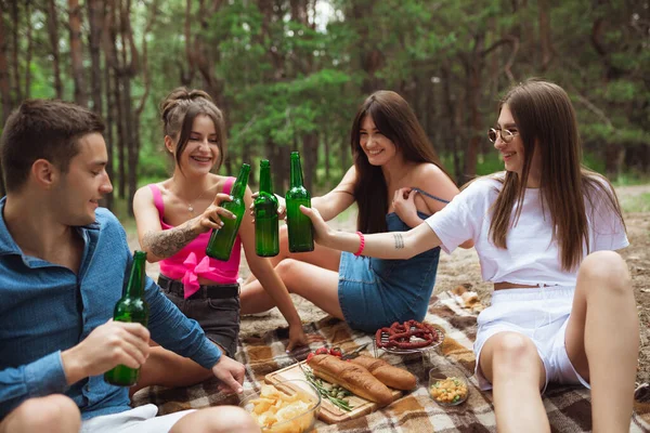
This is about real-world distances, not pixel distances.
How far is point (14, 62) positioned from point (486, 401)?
12.6 metres

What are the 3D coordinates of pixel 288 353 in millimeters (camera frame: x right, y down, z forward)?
(-239, 902, 3564)

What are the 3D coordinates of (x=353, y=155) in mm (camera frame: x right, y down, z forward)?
(198, -423, 3738)

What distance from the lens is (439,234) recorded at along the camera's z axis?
281cm

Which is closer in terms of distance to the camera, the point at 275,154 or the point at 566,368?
the point at 566,368

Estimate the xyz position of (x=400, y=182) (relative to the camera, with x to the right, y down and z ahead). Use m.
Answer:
(0.49, -0.22, 3.55)

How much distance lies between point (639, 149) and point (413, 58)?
855 centimetres

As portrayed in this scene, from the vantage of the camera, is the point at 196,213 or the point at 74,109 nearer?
the point at 74,109

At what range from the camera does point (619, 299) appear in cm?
214

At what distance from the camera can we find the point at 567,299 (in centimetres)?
257

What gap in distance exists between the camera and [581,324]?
7.59ft

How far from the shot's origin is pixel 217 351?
2.40m

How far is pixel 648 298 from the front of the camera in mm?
4066

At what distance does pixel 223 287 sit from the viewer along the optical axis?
334 cm

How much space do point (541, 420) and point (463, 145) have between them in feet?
45.3

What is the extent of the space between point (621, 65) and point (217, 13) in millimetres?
9728

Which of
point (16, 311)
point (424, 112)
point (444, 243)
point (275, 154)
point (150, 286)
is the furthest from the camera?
point (424, 112)

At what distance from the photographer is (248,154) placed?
14.4 metres

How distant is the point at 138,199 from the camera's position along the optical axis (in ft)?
10.7

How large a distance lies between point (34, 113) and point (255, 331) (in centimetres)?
261

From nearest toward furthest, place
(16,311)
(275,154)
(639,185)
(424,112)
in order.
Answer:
(16,311) < (639,185) < (275,154) < (424,112)

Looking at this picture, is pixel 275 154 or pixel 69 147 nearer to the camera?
pixel 69 147

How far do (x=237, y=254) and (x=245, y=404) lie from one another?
120cm
